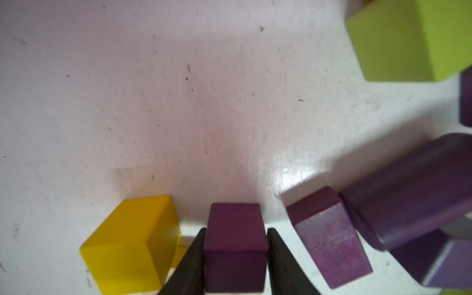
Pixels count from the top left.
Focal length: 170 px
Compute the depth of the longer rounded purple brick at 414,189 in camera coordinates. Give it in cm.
7
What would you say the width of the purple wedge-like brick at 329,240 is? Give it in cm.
3
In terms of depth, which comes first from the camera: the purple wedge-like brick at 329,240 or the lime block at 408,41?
lime block
